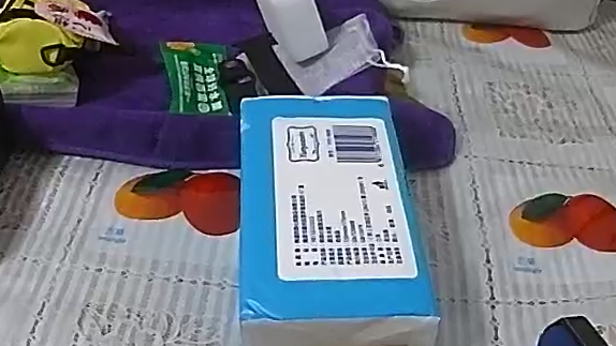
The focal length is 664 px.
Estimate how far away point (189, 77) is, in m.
0.490
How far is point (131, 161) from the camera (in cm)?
43.1
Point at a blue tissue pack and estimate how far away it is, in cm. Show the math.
Location: (335, 231)
Edges: (238, 239), (420, 235)
Size in the image = sqrt((420 - 238)**2 + (239 - 235)**2) = 182 px
Physical size ~ 8.7 cm
Depth = focal length * physical size / size in the image = 664 * 8.7 / 182 = 31.7 cm
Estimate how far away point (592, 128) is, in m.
0.463
